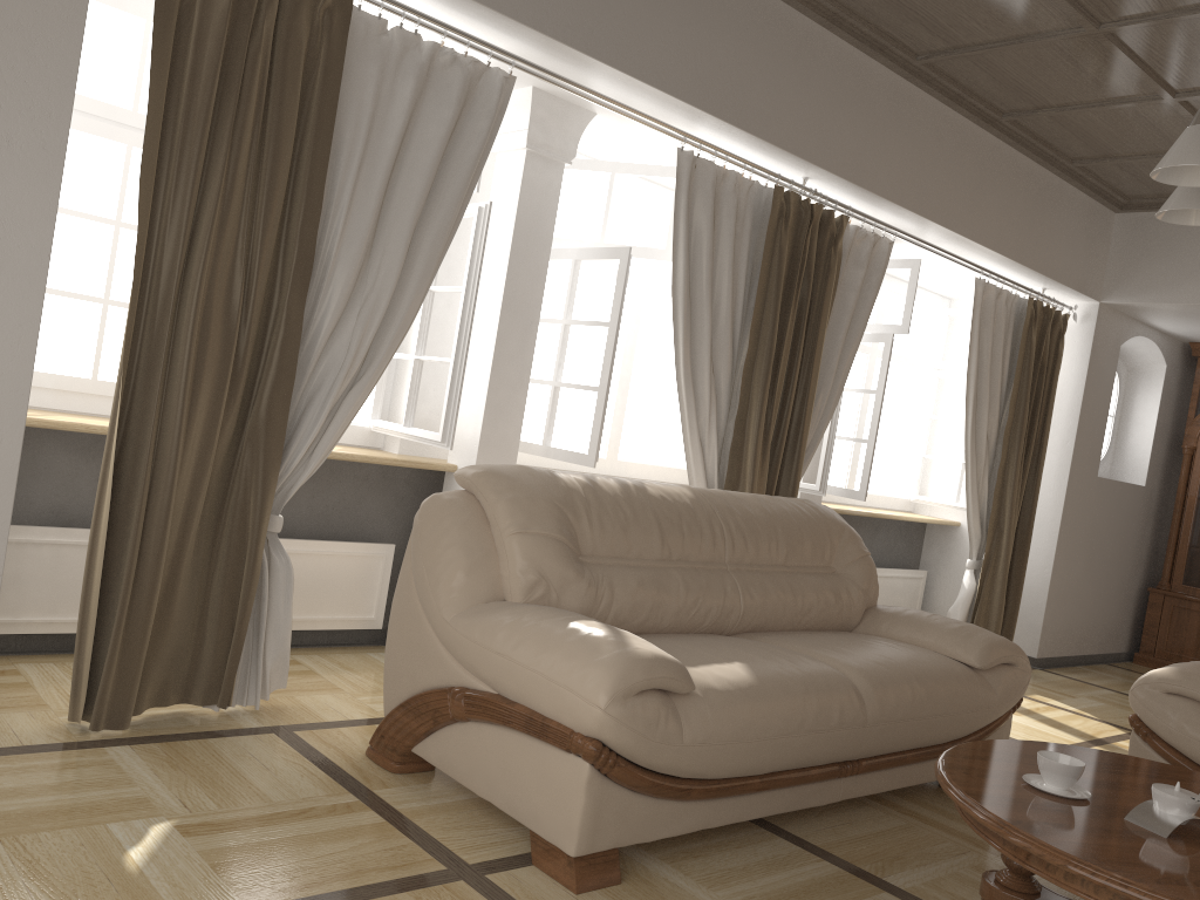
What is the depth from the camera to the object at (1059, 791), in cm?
243.4
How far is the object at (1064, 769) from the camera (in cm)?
243.8
